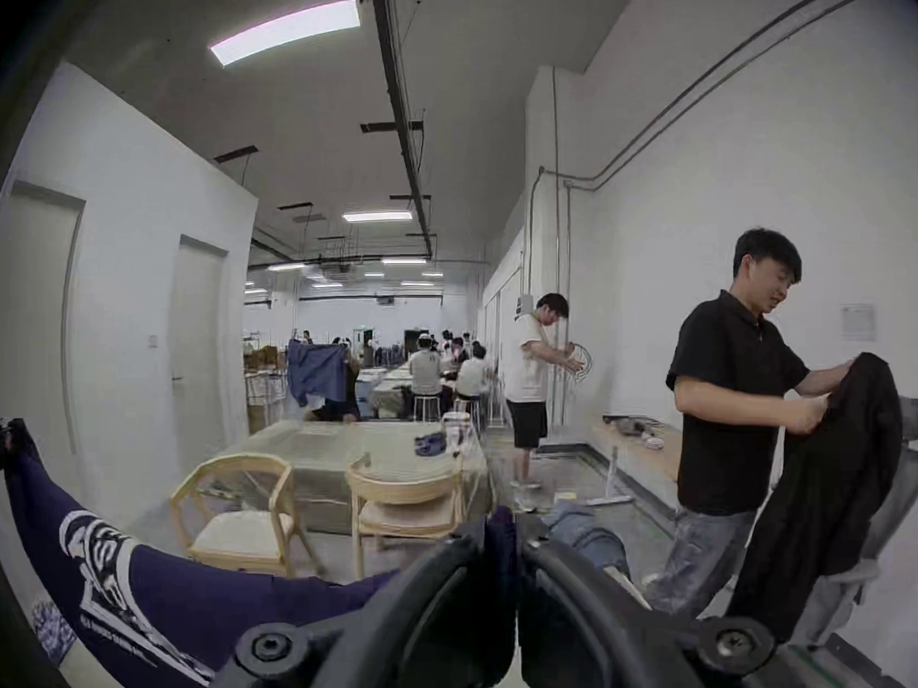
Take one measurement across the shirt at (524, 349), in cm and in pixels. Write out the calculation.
True size ≈ 70.9 cm
Opposite edges: (524, 314), (524, 401)
Size in pixels = 401 − 314 = 87 px
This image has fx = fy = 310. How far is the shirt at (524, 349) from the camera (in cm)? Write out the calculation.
Depth = focal length × true size ÷ size in pixels = 310 × 70.9 ÷ 87 = 252.6 cm
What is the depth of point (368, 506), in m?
1.410
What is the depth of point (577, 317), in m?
3.424
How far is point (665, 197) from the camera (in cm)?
193.0
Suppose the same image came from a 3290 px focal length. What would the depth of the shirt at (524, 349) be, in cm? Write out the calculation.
Depth = focal length × true size ÷ size in pixels = 3290 × 70.9 ÷ 87 = 2681.2 cm
